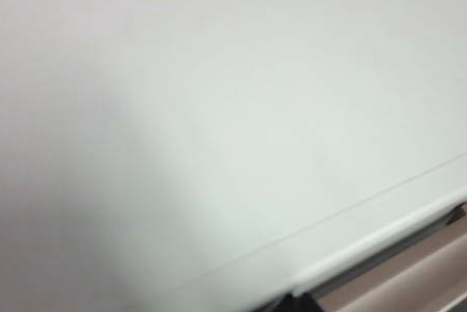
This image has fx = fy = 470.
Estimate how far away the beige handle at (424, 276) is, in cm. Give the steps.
True size ≈ 2.2 cm
Edge pixels: (405, 249), (447, 309)
Size in pixels = √((447 − 405)² + (309 − 249)²) = 73 px
Depth = focal length × true size / size in pixels = 470 × 2.2 / 73 = 14.2 cm
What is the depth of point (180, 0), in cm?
17.2
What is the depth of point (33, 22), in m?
0.151
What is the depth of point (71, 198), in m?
0.121
